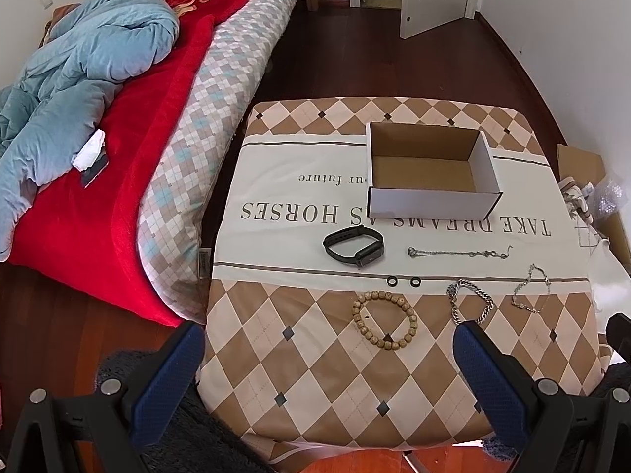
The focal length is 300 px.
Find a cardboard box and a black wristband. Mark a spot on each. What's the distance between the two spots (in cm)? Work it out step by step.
Cardboard box: pixel (425, 171), depth ~ 45.8 cm
Black wristband: pixel (373, 251), depth ~ 37.1 cm
Offset in the image plane ~ 15.6 cm
Depth offset = 45.8 - 37.1 = 8.7 cm
Distance = sqrt(offset in the image plane**2 + depth offset**2) = sqrt(15.6**2 + 8.7**2) = 17.9 cm
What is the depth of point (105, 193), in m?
0.420
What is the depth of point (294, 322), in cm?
36.4
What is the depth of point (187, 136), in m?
0.513
